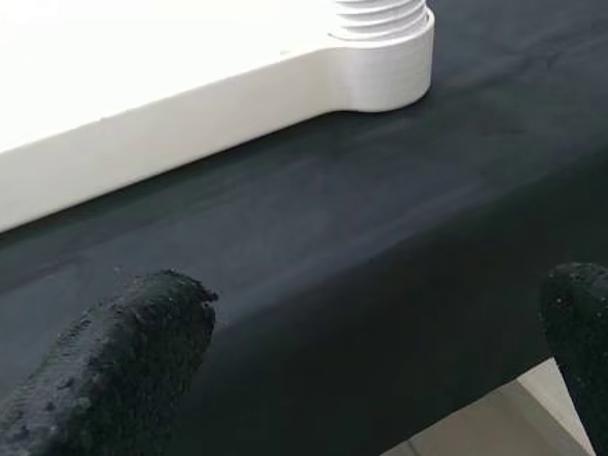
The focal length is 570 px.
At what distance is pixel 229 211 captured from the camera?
249 millimetres

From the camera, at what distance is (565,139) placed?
251 millimetres

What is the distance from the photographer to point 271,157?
276mm

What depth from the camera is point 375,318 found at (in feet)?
0.726

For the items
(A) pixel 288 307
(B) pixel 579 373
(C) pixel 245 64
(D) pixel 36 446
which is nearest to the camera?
(D) pixel 36 446

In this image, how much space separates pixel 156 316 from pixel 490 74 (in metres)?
0.272

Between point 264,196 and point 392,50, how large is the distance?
3.73 inches

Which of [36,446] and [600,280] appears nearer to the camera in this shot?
[36,446]

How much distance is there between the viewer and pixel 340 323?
216 mm

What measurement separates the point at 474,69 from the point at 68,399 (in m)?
0.296

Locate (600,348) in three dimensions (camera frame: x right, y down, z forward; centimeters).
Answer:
(4.4, 1.8, 8.1)

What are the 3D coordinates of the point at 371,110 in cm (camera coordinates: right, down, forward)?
(3.4, -6.0, 28.9)

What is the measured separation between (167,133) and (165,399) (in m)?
0.203

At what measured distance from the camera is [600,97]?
272mm

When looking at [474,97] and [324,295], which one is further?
[474,97]

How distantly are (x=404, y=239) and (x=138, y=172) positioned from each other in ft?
0.429

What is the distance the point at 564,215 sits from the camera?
9.41 inches

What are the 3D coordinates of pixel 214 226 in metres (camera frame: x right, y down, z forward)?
(-0.037, 0.000, 0.243)

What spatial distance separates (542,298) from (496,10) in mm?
323

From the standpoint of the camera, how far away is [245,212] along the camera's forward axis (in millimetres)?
247

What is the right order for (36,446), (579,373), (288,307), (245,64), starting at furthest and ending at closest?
(245,64)
(288,307)
(579,373)
(36,446)

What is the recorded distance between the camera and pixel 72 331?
7.8cm

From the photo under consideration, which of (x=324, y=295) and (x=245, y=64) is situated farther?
(x=245, y=64)
